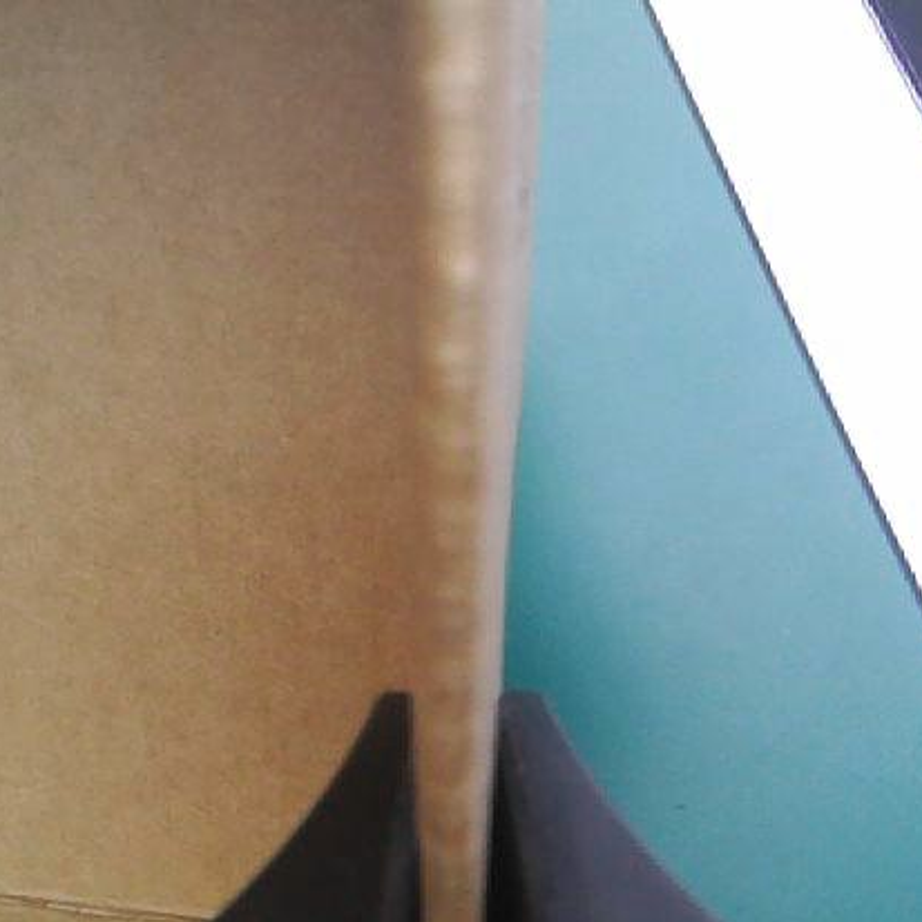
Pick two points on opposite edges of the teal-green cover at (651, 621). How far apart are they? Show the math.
Actual size ~ 10.4 cm
Opposite edges: (517, 684), (875, 518)
Size in the image = sqrt((875 - 517)**2 + (684 - 518)**2) = 395 px
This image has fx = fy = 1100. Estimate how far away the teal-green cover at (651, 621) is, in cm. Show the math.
Distance = focal length * actual size / size in the image = 1100 * 10.4 / 395 = 29.0 cm
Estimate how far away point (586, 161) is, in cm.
30.5
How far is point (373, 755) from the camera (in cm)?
10.2
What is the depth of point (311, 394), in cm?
17.2
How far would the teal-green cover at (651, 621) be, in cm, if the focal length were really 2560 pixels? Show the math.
Distance = focal length * actual size / size in the image = 2560 * 10.4 / 395 = 67.4 cm
